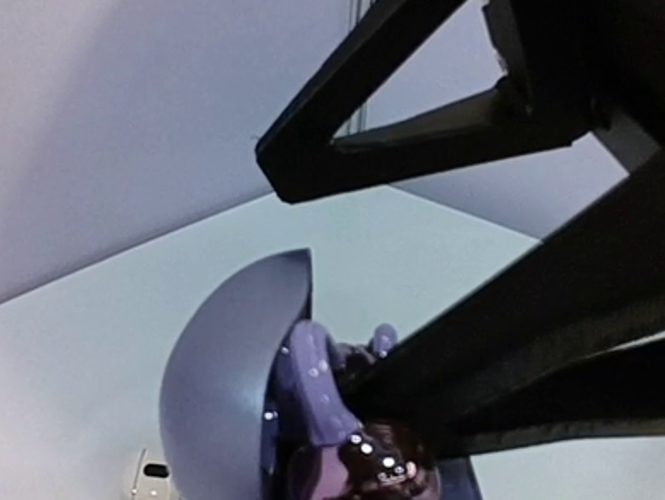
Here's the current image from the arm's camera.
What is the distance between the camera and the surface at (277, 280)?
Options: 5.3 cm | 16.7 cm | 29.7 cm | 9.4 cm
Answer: 9.4 cm
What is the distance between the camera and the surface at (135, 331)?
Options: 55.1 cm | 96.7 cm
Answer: 55.1 cm
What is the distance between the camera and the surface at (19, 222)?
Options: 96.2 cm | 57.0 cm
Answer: 57.0 cm
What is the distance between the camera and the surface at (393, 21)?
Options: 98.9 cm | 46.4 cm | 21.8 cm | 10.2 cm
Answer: 10.2 cm
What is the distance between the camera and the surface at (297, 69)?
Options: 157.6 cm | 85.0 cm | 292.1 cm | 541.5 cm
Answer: 85.0 cm
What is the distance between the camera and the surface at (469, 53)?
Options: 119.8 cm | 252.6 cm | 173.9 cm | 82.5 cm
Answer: 82.5 cm
